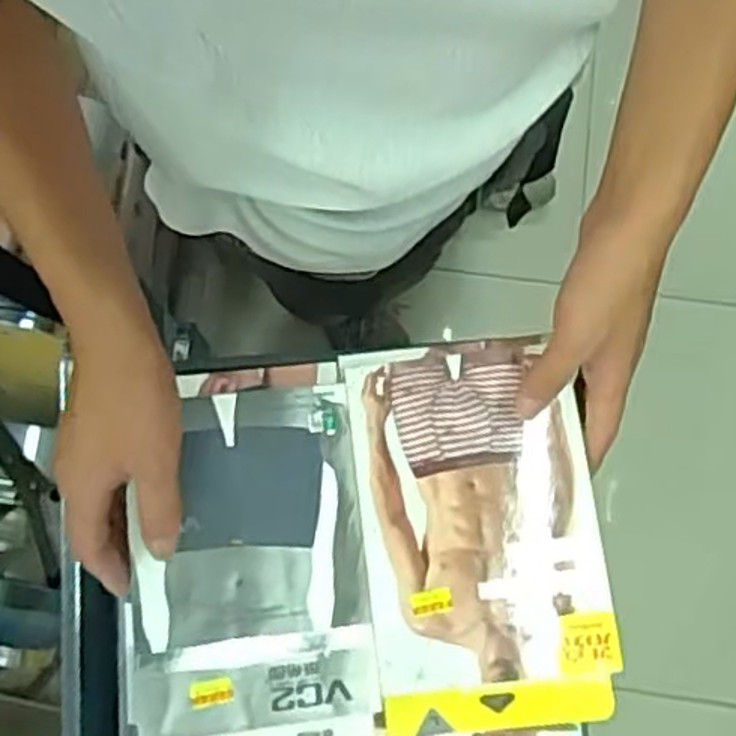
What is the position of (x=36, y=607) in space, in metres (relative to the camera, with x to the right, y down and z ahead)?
(-0.502, 0.358, 1.392)

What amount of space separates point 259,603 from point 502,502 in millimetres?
148

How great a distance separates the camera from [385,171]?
0.454 metres

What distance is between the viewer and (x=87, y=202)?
0.449 m

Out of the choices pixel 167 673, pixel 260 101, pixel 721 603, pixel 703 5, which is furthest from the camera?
pixel 721 603

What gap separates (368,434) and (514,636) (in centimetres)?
13.5

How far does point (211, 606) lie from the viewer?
509 millimetres

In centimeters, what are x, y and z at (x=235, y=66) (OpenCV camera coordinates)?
(-5.4, -12.2, 35.6)

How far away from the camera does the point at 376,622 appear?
51.9cm

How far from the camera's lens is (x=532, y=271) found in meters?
1.378

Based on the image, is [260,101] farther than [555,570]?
No

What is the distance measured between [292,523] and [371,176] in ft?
0.666

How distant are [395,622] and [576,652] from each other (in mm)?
99

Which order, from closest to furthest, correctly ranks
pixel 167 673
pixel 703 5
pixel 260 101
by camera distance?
pixel 260 101 → pixel 703 5 → pixel 167 673

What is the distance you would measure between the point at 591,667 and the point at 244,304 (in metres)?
1.042

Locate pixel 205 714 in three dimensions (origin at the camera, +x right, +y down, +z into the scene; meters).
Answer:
(-0.088, 0.183, 0.499)

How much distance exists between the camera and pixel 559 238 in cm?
137.4

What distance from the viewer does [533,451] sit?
532 millimetres

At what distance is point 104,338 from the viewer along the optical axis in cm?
44.3

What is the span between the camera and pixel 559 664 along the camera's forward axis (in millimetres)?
514

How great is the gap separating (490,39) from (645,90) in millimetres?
104

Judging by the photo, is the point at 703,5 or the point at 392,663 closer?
the point at 703,5

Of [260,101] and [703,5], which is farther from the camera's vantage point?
[703,5]
